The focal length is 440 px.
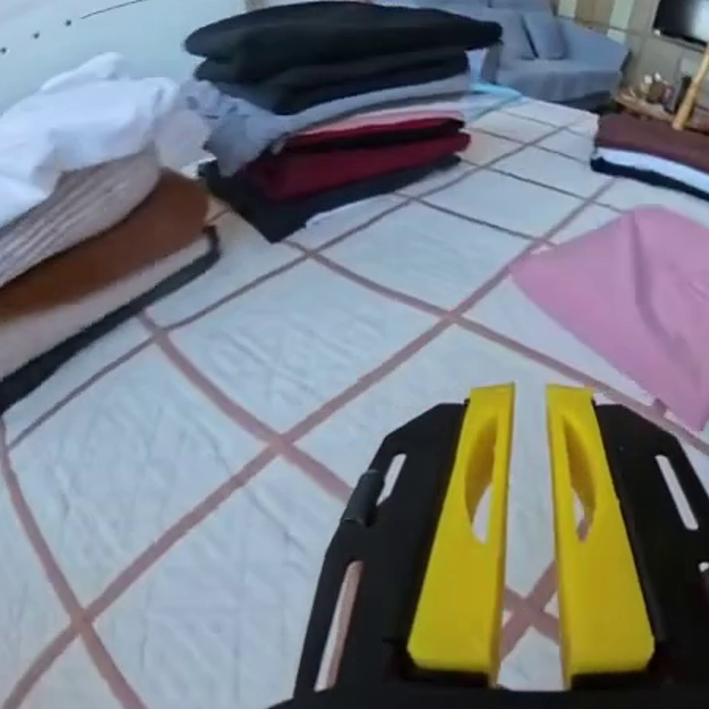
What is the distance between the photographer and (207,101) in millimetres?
560

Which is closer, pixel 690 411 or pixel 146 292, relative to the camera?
pixel 690 411

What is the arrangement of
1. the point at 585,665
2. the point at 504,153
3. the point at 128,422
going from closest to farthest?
the point at 585,665 < the point at 128,422 < the point at 504,153

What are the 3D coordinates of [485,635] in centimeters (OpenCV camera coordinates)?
(1.8, 4.3, 5.8)

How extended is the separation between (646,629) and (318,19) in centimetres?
57.3

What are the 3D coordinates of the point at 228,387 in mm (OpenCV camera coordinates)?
(-100, 24, 350)

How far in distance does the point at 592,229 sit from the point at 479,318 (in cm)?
24.5

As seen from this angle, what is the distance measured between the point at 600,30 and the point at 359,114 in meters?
3.764

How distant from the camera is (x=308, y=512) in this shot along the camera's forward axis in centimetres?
25.9

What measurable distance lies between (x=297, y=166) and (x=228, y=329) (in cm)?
21.3

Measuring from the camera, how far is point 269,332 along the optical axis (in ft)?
1.286

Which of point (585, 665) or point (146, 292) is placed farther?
point (146, 292)

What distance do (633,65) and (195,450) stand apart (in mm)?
3981

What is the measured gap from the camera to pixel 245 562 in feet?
0.793

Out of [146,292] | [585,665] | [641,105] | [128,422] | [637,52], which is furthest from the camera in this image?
[637,52]

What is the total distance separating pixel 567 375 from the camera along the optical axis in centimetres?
30.6

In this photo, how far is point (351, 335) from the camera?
14.68 inches

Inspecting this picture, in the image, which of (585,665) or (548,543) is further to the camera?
(548,543)

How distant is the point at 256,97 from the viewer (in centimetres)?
43.8

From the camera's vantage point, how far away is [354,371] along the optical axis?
1.117ft

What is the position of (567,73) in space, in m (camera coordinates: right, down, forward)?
(1.112, -1.726, 2.146)

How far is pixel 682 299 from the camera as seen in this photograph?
350 mm

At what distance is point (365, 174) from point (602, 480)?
1.754 feet
